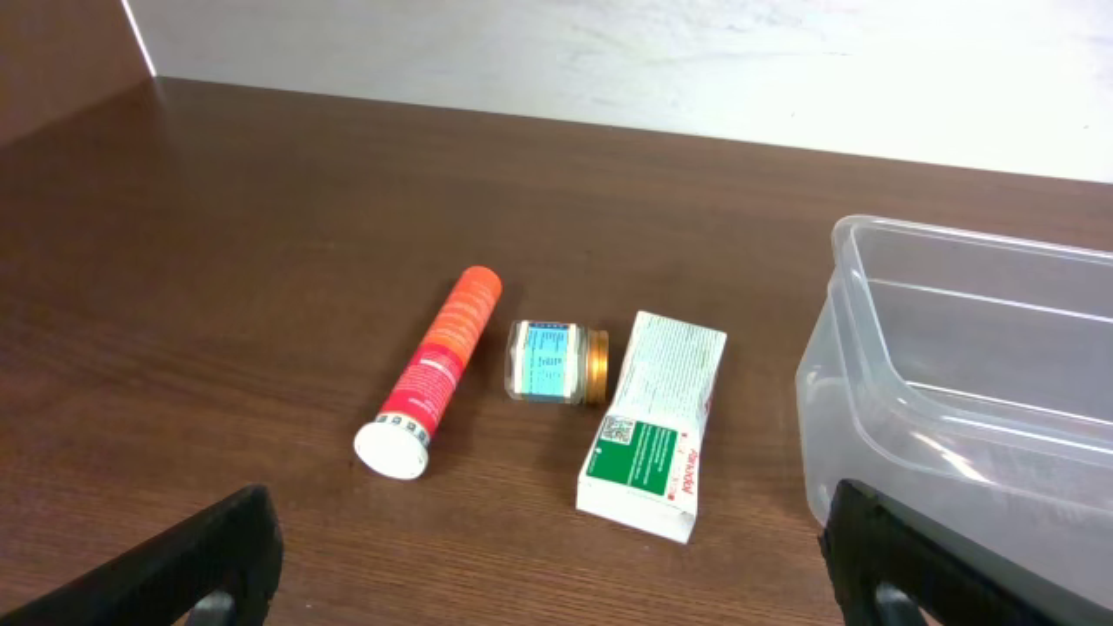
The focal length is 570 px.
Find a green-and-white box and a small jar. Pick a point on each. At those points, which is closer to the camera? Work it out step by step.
Green-and-white box: pixel (639, 475), depth ≈ 24.2 cm
Small jar: pixel (553, 350), depth ≈ 28.4 cm
Comparison: 24.2 < 28.4
Answer: green-and-white box
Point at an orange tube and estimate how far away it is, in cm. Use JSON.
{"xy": [395, 435], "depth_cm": 25.3}
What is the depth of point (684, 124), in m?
0.58
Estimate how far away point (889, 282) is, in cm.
29.4
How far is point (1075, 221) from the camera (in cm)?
49.6
